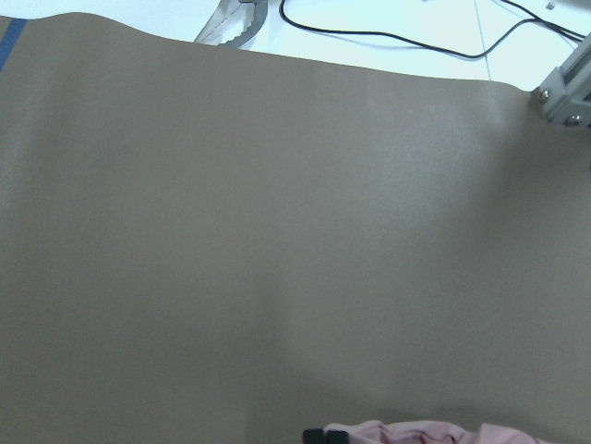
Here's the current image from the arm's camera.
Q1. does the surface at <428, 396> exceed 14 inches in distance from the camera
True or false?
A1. False.

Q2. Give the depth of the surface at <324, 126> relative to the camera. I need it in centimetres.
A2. Approx. 28.1 centimetres.

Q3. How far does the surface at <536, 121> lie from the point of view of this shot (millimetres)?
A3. Approx. 306 millimetres.

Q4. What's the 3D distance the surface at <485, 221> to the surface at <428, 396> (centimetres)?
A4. Approx. 11.3 centimetres.

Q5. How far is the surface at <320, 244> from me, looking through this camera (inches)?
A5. Approx. 9.6 inches.

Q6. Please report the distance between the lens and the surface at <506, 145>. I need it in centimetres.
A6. Approx. 29.4 centimetres.

